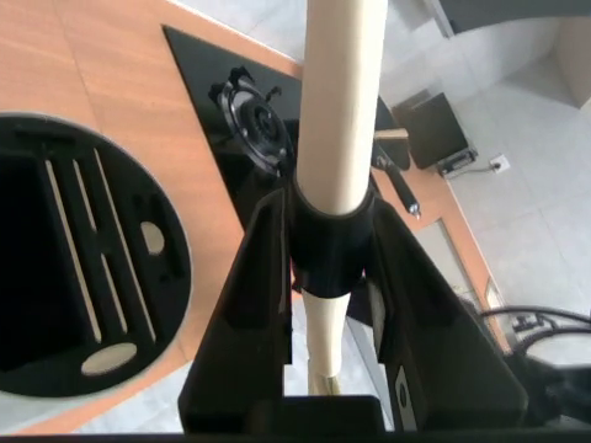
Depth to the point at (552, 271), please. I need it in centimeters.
Around 186.9 cm.
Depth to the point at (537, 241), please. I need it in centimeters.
Around 189.3 cm.
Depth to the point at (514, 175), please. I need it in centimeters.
Around 192.5 cm.
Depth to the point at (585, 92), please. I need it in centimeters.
Around 164.7 cm.
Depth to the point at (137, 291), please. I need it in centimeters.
Around 21.2 cm.
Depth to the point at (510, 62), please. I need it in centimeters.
Around 176.2 cm.
